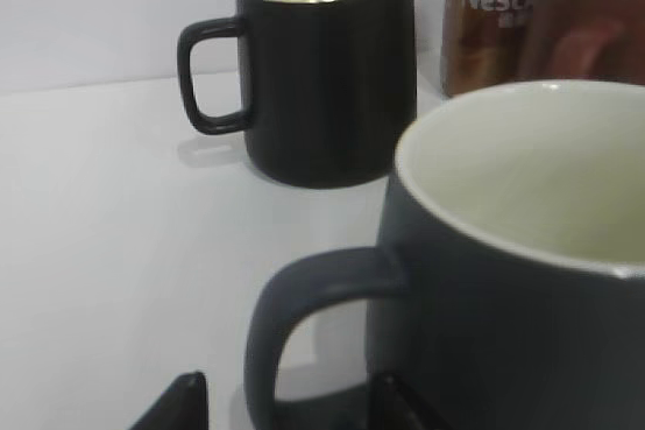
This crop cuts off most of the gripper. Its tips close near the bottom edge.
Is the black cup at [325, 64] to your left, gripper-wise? no
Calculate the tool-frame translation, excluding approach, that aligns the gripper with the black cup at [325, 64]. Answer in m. right by 0.019; up by 0.066
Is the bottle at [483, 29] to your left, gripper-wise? no
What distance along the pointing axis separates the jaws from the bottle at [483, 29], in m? 0.239
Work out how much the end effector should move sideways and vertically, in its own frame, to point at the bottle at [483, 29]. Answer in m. right by 0.110; up by 0.080
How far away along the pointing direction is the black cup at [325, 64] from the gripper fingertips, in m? 0.160
